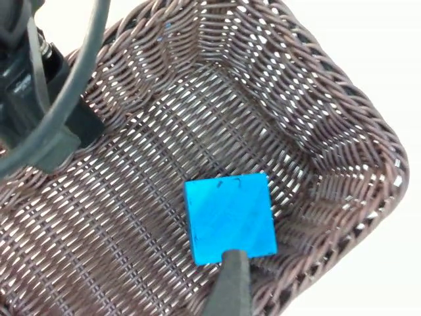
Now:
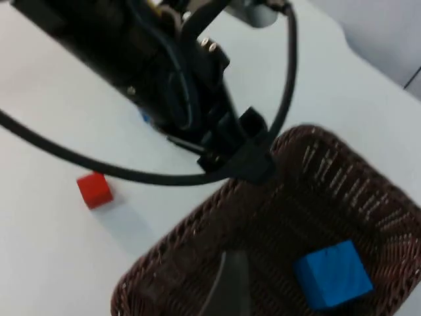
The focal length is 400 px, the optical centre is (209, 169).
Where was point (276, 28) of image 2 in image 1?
out of view
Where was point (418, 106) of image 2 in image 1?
out of view
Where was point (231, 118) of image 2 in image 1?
moved
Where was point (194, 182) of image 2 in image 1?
moved
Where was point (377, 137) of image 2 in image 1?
out of view
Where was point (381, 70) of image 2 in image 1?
out of view
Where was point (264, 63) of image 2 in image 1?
out of view
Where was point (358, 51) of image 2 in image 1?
out of view
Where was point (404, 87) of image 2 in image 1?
out of view
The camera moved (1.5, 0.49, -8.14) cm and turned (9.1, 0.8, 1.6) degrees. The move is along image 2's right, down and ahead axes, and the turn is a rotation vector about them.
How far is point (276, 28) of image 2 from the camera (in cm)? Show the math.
Same point in image 1: out of view, so can't triangulate
Depth ≈ 60.2 cm
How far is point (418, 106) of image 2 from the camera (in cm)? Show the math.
Same point in image 1: out of view, so can't triangulate
Depth ≈ 55.4 cm
